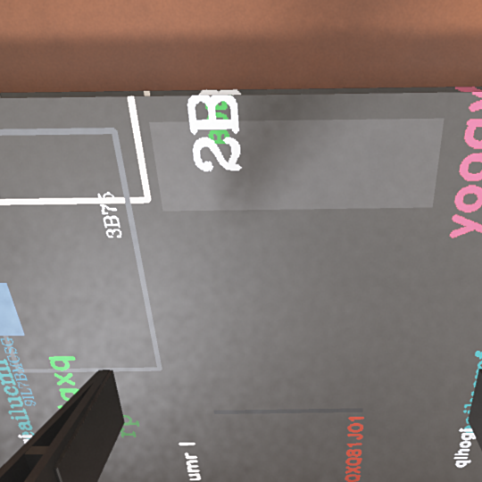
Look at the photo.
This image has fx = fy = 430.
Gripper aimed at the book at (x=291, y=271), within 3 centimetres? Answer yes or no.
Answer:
Yes.
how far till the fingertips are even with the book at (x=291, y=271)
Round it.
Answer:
Approx. 4 centimetres.
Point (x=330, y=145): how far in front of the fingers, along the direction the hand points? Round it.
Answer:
Approx. 4 centimetres.
